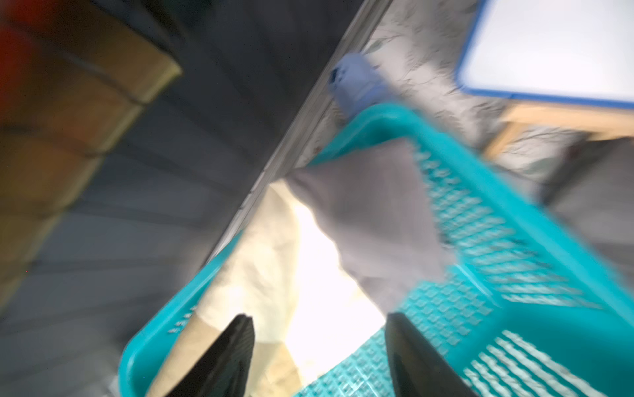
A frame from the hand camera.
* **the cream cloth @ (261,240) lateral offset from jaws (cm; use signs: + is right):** -4.1
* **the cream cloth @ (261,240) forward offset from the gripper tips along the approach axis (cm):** 7.1
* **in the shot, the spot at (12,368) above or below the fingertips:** below
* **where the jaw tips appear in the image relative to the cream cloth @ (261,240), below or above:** below
